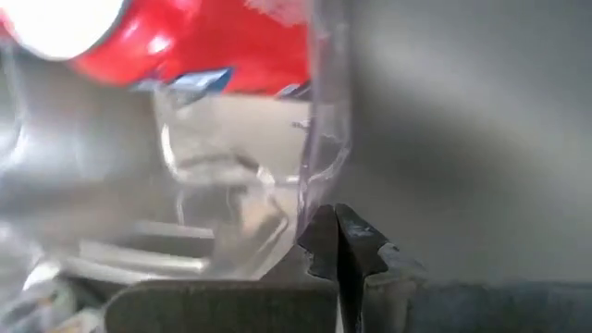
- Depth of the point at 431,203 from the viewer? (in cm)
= 17.0
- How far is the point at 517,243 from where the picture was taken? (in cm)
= 15.6
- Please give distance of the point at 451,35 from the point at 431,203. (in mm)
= 90
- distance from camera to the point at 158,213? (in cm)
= 25.2
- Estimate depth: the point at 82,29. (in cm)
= 7.3
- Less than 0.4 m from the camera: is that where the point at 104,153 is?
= Yes
